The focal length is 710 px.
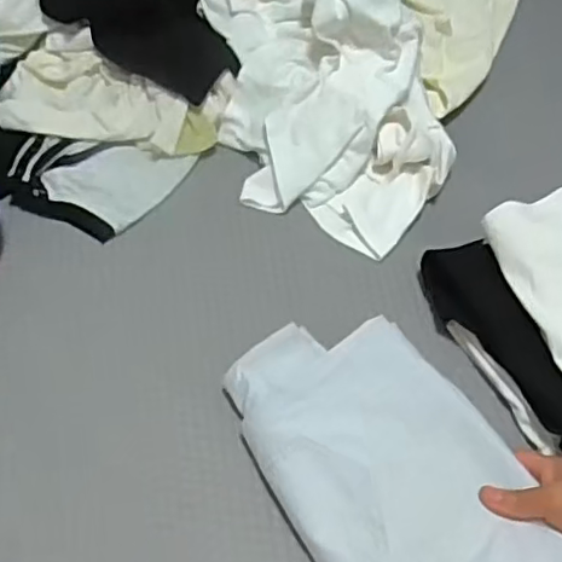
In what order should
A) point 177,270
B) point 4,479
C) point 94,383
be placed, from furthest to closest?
1. point 177,270
2. point 94,383
3. point 4,479

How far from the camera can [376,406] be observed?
1.834 feet

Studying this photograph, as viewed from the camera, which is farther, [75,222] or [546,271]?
[75,222]

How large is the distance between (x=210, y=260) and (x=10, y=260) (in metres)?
0.188

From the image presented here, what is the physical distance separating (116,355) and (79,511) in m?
0.142

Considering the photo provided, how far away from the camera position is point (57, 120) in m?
0.753

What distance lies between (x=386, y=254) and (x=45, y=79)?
40.0 centimetres

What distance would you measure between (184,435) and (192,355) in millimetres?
79

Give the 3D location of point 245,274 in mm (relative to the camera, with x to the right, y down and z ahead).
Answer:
(-34, -5, 701)

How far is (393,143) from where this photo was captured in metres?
0.747

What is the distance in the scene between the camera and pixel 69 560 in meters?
0.535

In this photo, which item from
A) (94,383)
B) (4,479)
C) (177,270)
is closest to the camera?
(4,479)

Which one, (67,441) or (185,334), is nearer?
(67,441)

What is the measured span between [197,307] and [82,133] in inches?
9.11

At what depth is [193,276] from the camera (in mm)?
695

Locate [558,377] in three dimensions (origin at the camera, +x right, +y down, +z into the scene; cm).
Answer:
(23.6, 8.2, 59.7)

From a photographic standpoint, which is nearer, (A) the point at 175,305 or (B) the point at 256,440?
(B) the point at 256,440

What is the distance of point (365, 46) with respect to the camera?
2.438 feet

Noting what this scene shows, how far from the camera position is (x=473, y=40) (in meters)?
0.875

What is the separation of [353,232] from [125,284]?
0.230m

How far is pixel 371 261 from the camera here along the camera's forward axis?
0.707 m

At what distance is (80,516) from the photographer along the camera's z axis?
1.818ft

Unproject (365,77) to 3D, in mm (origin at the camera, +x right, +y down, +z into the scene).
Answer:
(86, -204, 739)
